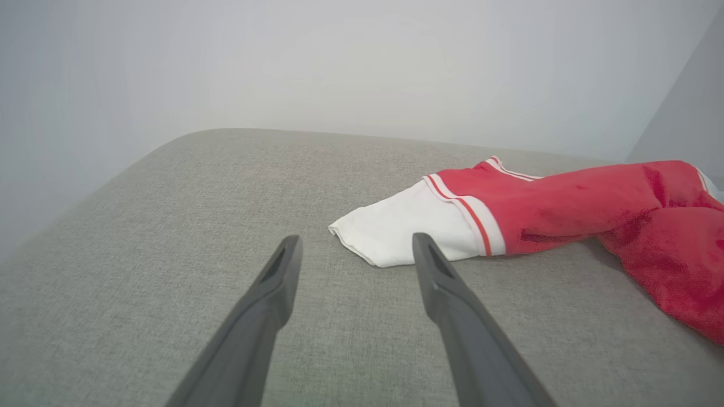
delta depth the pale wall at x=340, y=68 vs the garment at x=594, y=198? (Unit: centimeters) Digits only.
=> 37.7
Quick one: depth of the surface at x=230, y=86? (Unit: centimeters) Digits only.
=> 61.4
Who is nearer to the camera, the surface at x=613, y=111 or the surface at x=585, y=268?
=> surface at x=585, y=268
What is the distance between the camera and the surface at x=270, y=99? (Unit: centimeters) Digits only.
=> 62.5
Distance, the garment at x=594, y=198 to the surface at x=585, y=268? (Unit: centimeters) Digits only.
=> 6.3
